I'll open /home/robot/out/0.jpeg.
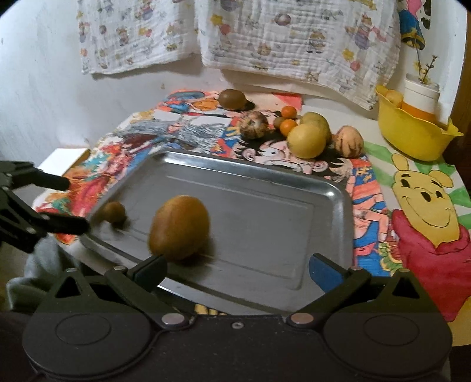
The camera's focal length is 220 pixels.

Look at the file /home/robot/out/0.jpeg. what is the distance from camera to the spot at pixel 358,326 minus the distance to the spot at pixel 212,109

-44.1 centimetres.

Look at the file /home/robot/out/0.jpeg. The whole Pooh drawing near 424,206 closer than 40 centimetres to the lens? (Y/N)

Y.

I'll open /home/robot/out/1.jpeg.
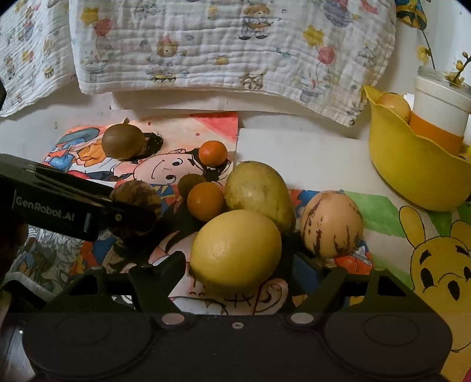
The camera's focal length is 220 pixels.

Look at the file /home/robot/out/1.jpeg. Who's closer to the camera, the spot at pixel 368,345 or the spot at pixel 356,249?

The spot at pixel 368,345.

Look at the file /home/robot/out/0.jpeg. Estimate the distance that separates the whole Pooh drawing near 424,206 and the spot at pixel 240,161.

30.4 centimetres.

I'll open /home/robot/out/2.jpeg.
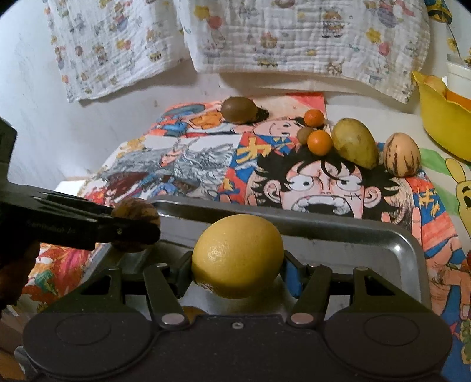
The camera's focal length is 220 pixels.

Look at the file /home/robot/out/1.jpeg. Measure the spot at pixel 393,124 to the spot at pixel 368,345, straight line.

22.1 centimetres.

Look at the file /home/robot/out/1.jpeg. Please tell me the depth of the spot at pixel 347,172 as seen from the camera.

26.4 centimetres.

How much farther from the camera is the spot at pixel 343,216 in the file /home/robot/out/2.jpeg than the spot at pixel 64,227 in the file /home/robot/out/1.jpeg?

9.2 centimetres.

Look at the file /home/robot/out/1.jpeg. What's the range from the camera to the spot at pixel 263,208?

16.1 centimetres.

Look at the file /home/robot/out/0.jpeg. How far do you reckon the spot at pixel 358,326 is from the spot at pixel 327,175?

29.2 centimetres.

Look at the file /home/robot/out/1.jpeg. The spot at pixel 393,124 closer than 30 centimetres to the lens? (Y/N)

Y.

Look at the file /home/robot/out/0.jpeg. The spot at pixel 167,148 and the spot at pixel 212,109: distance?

20.4 centimetres.

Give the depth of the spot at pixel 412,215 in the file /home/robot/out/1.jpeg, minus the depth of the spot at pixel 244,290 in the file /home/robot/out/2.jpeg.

9.1 centimetres.

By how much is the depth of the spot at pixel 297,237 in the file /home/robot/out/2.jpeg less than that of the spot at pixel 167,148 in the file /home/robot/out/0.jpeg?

14.9 centimetres.

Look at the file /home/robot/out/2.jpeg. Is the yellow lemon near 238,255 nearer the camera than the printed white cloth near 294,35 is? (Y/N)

Y.

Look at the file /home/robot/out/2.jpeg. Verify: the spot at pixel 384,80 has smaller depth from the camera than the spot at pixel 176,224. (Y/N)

N.

